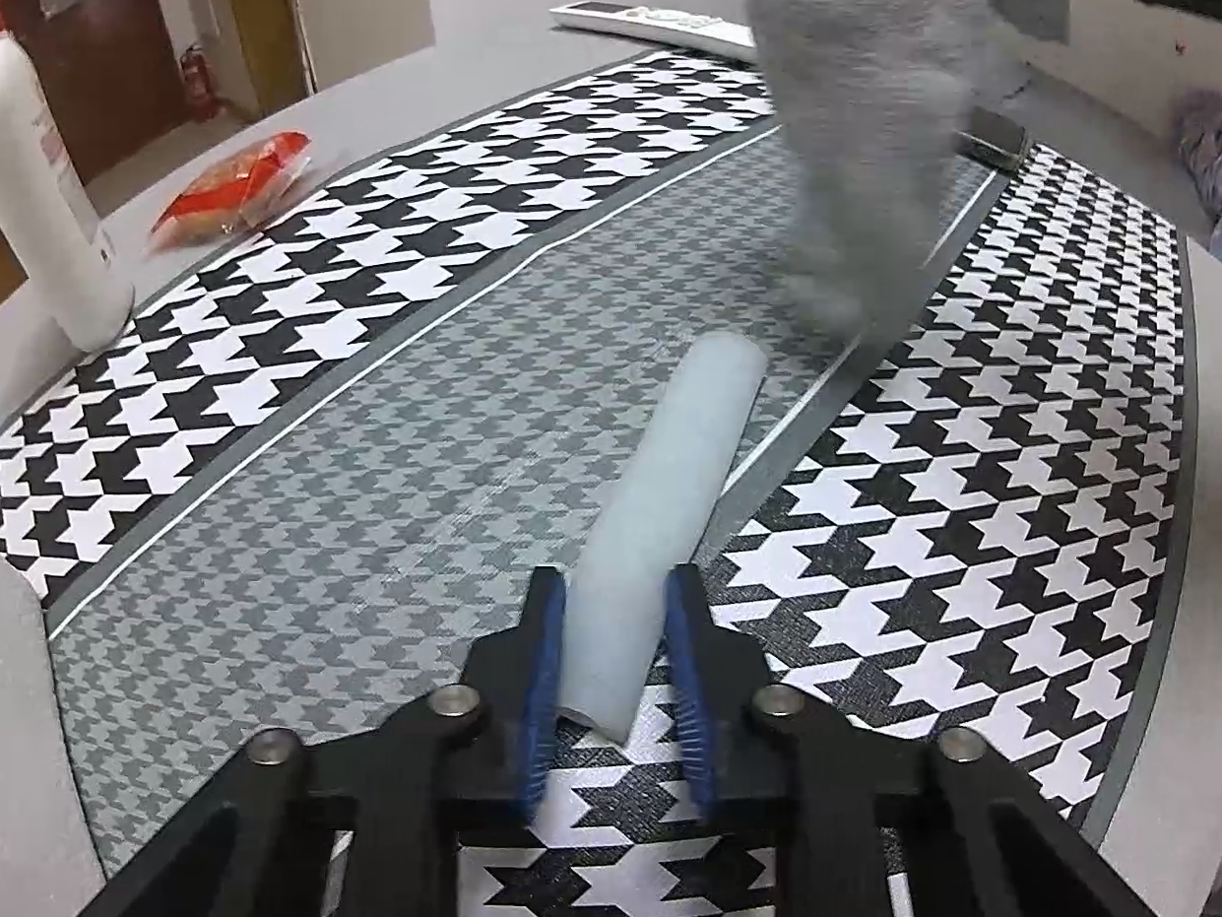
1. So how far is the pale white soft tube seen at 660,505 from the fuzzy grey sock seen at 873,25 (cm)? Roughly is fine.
12 cm.
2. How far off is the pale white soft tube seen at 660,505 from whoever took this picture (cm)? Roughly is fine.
13 cm.
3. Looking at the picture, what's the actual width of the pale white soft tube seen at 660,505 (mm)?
23 mm.
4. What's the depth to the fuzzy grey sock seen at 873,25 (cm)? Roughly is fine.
11 cm.
